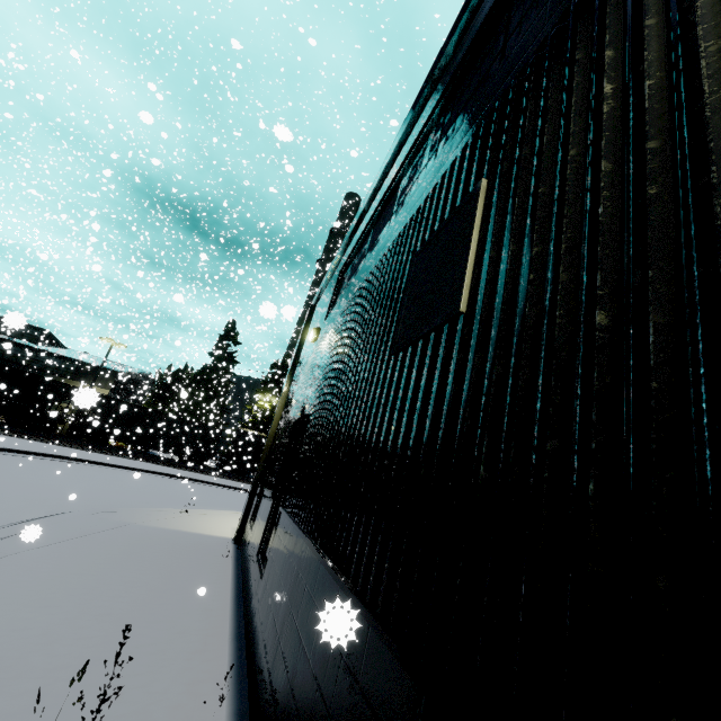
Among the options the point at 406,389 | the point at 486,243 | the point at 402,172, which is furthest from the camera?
the point at 402,172

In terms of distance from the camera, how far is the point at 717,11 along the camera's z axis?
1139mm

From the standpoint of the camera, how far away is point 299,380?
31.9 ft

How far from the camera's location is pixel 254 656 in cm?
417

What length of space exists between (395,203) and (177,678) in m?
6.74

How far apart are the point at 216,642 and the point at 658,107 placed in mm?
6455

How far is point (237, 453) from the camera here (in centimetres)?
3872

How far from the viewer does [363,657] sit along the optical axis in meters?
1.88

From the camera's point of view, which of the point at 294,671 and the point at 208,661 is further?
the point at 208,661

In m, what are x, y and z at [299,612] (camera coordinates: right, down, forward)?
(-0.53, 2.19, 3.13)

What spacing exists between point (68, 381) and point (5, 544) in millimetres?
41321

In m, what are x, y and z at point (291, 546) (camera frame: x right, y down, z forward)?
(-0.81, 2.18, 4.21)

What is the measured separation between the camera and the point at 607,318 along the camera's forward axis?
3.77 ft

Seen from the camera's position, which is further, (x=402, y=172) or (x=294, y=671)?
(x=402, y=172)

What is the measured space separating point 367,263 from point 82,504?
476 inches

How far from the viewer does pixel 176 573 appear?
675 cm

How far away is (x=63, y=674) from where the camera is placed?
345cm

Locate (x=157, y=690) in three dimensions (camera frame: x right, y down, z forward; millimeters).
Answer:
(-2013, 3262, 3568)

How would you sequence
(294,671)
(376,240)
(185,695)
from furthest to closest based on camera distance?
(376,240), (185,695), (294,671)

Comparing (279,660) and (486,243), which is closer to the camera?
(486,243)

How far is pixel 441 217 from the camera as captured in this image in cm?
302

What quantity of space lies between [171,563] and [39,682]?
4214 mm

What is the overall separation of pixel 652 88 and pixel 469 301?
1086mm
